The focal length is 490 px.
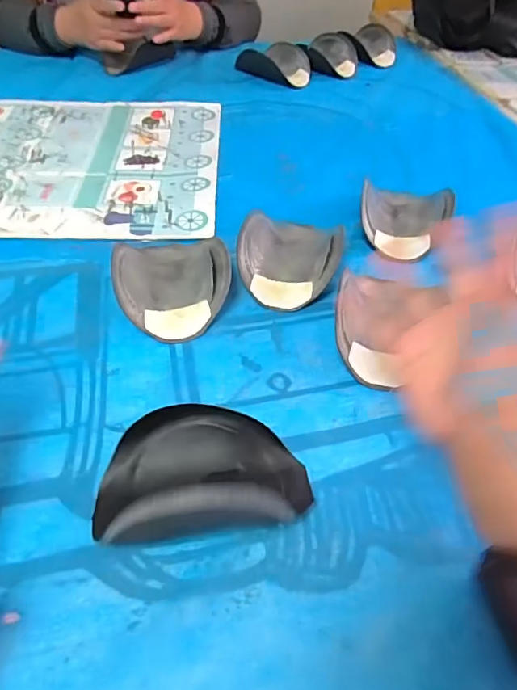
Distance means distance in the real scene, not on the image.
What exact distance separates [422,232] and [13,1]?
112.1 cm

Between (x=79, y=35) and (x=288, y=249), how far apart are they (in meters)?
0.72

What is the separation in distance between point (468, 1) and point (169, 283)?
3.502 ft

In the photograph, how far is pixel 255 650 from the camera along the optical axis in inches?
11.96

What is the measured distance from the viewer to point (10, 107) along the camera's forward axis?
2.799 feet

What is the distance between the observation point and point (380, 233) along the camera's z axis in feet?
1.90

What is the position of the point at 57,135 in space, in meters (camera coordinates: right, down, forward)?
(-0.319, -0.333, 0.780)

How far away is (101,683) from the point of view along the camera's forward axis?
0.29 m

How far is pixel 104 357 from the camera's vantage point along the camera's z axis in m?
0.46

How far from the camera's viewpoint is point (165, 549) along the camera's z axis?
0.35 metres

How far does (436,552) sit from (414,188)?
1.718 ft

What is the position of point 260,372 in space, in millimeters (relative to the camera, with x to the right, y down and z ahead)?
(2, 25, 457)

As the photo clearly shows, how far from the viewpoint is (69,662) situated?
0.30 m

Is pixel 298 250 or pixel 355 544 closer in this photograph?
pixel 355 544

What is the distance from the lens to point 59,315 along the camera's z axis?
0.50 meters

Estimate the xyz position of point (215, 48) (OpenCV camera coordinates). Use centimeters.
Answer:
(-9.6, -66.0, 109.4)

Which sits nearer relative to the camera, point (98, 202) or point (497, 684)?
point (497, 684)

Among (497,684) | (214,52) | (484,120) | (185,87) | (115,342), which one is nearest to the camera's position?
(497,684)

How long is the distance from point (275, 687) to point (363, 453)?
0.17m

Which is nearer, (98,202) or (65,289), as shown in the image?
(65,289)

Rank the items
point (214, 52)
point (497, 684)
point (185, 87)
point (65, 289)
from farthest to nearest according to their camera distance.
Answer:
1. point (214, 52)
2. point (185, 87)
3. point (65, 289)
4. point (497, 684)

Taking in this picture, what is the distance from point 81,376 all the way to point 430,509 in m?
0.32

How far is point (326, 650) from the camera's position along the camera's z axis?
1.000 feet
